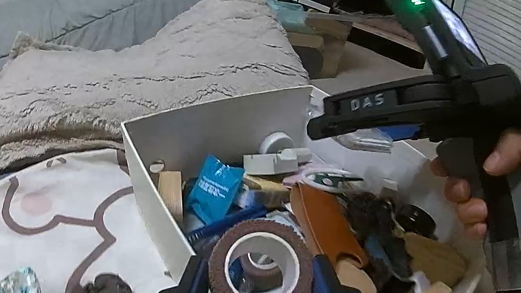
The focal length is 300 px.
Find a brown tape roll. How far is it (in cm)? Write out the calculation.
Pixel: (271, 239)
Edges: (209, 272), (312, 272)
Span in the image = 312 − 209 = 103 px
Physical span ≈ 4.0 cm
Distance from the camera = focal length × physical span ÷ span in the image = 300 × 4.0 ÷ 103 = 11.7 cm
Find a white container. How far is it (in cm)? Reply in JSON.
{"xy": [228, 129], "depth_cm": 35.9}
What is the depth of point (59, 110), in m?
0.355
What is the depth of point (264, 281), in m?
0.219
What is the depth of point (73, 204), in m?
0.318
